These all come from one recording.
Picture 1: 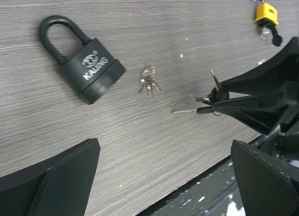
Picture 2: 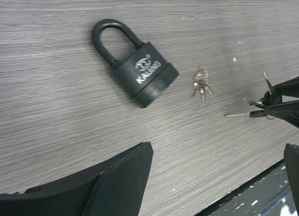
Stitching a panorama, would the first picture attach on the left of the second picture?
No.

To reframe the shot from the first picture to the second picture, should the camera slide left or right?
Left.

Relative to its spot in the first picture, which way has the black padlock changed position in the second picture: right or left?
Right.

